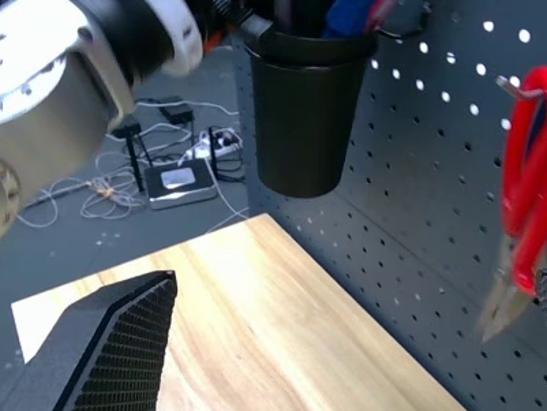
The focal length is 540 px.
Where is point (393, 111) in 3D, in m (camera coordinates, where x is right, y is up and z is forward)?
(0.082, 0.064, 0.368)

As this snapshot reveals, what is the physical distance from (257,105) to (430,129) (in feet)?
0.36

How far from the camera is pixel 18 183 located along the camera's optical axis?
0.669 feet

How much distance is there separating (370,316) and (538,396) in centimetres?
18.4

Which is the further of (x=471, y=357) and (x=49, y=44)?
(x=471, y=357)

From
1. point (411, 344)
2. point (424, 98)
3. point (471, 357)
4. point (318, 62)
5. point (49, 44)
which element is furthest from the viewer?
point (411, 344)

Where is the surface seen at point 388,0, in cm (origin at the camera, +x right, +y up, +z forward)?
(5.9, 10.5, 27.9)

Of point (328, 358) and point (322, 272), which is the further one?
point (322, 272)

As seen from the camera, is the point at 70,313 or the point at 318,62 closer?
the point at 70,313

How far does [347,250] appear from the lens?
51.1cm

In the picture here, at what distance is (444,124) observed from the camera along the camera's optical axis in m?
0.33

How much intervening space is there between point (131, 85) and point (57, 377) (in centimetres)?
18.0

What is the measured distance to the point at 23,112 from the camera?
0.19 metres

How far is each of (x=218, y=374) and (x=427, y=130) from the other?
26.4 cm

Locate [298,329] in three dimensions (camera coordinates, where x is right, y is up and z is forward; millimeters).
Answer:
(23, -114, 490)

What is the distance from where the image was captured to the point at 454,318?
0.39 m

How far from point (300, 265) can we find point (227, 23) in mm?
357

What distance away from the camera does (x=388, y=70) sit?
358mm

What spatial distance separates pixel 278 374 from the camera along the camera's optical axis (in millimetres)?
448

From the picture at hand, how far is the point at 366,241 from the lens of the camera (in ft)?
1.54

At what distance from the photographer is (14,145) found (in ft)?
0.64

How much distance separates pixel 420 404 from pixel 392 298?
9.3 centimetres

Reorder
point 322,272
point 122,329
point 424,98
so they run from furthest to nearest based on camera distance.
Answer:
1. point 322,272
2. point 424,98
3. point 122,329
